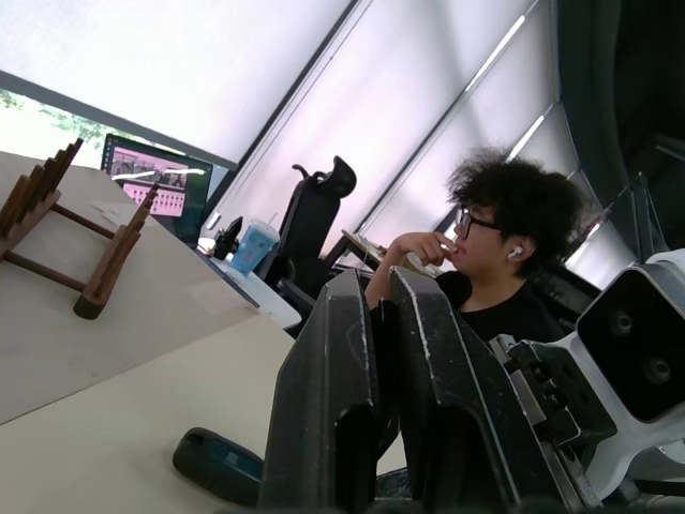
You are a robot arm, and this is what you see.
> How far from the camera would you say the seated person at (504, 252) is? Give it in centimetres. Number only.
83.9
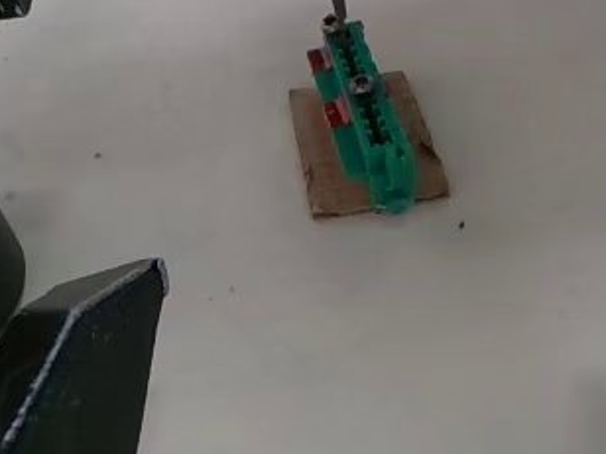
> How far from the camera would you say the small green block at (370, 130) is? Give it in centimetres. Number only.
14.9
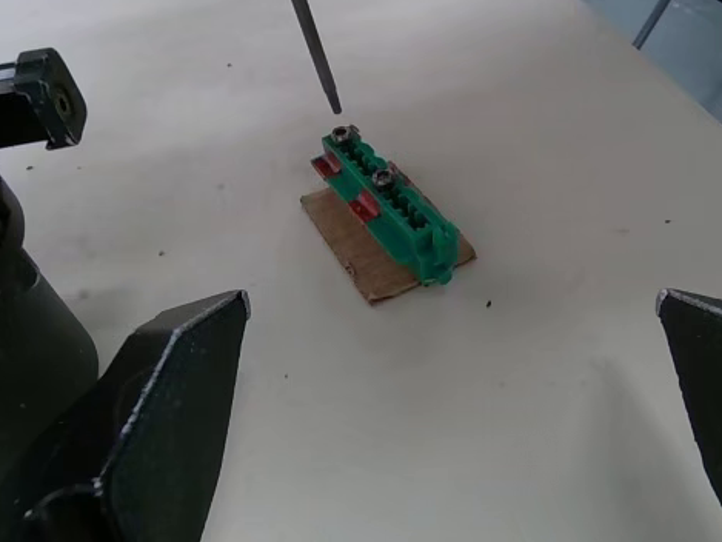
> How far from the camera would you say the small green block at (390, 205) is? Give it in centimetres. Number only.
13.3
